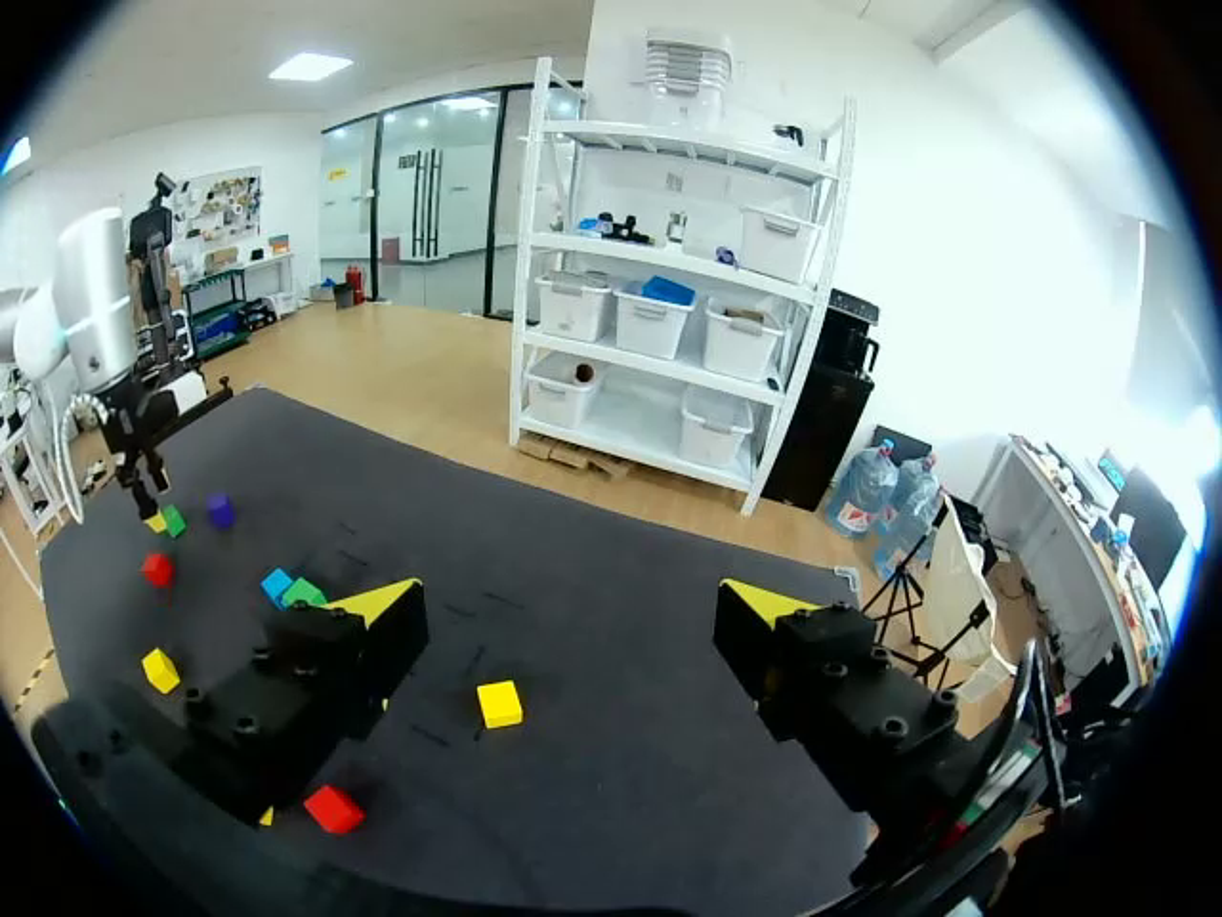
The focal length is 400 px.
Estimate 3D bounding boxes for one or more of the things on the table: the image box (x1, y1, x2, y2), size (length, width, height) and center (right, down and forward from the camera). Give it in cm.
yellow cube: [477, 680, 523, 730]; [3.3, 3.1, 3.2]; [-8.5, 20.5, 27.3] cm

